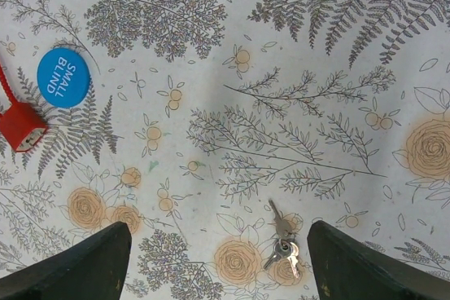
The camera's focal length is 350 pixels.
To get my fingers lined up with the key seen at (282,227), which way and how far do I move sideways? right by 5.0 cm
